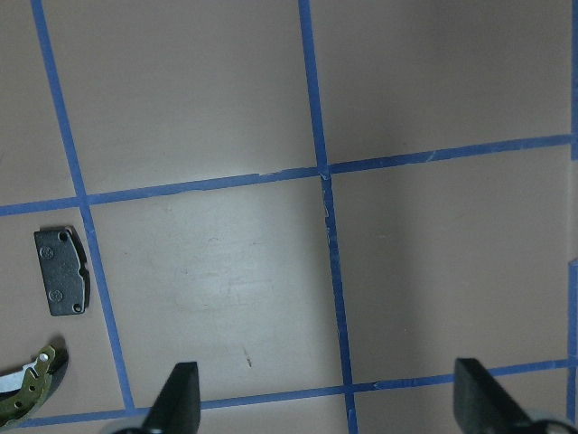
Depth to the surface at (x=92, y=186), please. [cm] Somewhere near 41.3 centimetres.
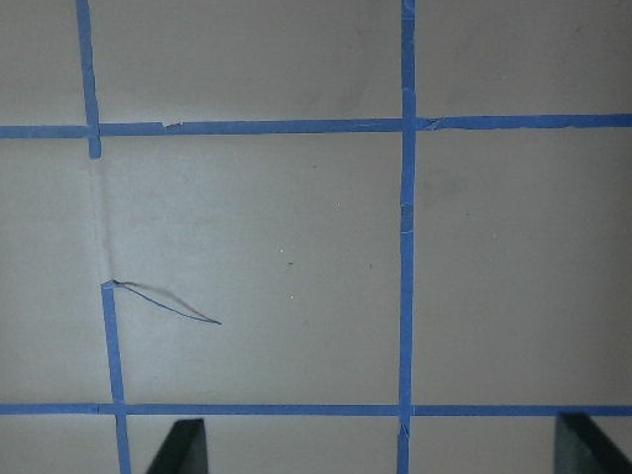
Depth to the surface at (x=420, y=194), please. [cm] Somewhere near 44.8 centimetres.
